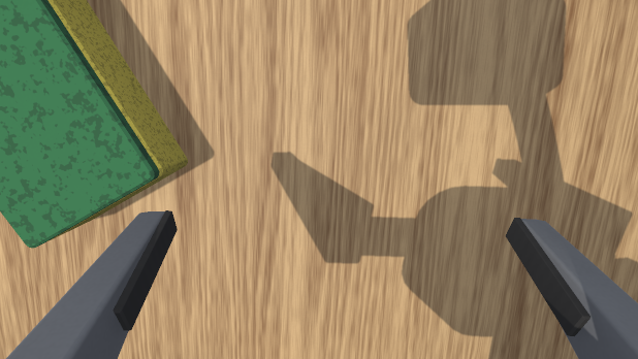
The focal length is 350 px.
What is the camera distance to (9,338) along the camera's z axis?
18.1 centimetres

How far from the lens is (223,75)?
6.05 inches

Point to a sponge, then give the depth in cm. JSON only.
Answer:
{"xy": [64, 118], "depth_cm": 12.2}

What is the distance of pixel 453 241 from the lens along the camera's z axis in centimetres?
16.9

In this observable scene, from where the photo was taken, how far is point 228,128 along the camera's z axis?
15.8 centimetres

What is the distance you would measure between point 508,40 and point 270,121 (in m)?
0.109

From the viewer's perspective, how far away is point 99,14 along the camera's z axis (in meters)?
0.149

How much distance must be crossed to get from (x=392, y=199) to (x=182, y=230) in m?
0.103

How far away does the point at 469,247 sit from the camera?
169mm

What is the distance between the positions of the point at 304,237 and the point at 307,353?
6.4 centimetres

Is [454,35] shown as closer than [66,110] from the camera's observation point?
No

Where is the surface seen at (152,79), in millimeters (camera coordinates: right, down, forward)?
(-75, -44, 154)

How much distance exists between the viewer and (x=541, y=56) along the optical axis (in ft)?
0.497

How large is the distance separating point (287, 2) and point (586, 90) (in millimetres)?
137

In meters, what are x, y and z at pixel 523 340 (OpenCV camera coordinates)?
(0.106, 0.084, 0.179)

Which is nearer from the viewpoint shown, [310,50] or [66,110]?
[66,110]

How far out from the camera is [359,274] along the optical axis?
0.173m
